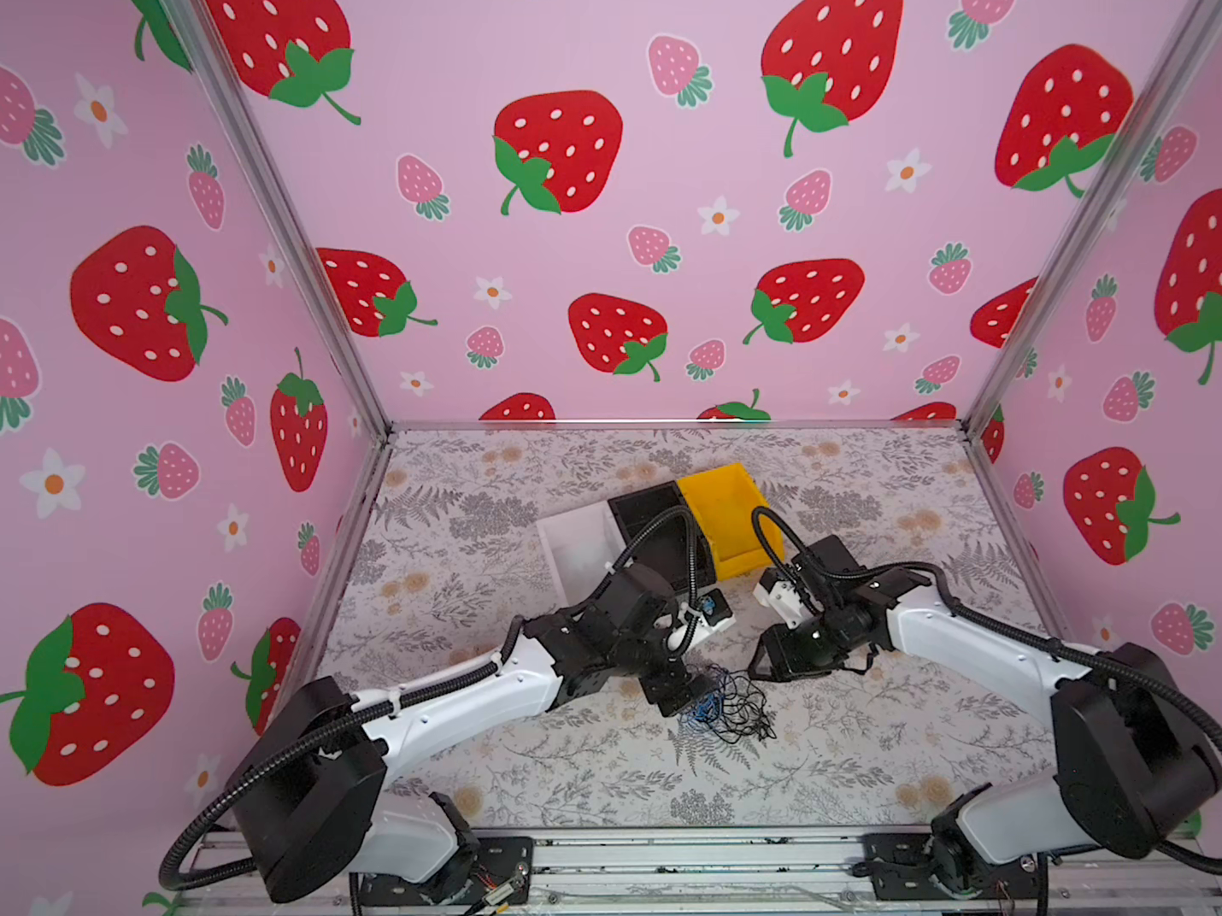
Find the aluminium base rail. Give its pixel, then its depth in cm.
(705, 892), 74.1 cm
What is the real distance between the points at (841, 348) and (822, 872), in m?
0.831
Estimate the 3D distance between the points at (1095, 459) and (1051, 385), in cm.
16.5
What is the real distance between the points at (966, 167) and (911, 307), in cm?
23.8
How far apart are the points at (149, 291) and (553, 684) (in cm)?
63.2
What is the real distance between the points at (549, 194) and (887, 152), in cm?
49.2
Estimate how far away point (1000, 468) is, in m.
1.206
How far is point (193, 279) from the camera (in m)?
0.763
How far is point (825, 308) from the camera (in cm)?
107.3
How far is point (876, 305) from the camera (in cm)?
108.5
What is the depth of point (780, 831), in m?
0.784
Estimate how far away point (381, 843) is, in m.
0.528
